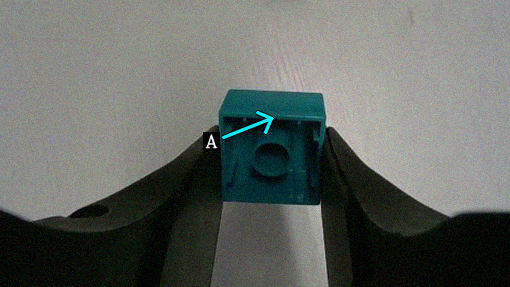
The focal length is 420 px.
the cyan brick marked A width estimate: 1.2 in
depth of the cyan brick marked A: 4.7 in
